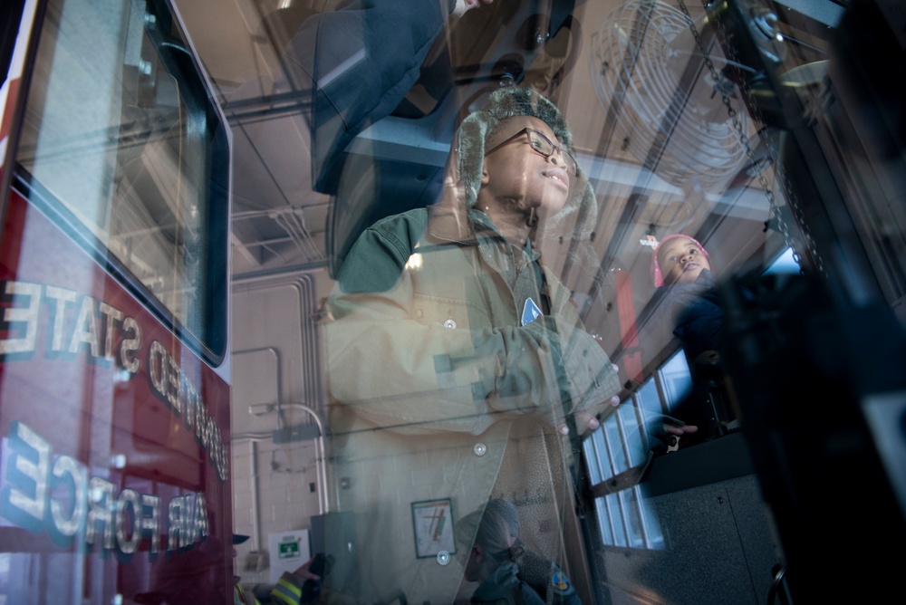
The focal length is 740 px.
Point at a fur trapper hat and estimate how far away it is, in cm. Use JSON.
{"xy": [486, 129], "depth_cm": 119.2}
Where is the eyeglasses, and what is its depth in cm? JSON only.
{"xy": [542, 148], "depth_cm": 114.4}
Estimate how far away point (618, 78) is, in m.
1.38
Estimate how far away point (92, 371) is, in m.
0.61
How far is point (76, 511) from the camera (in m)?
0.57
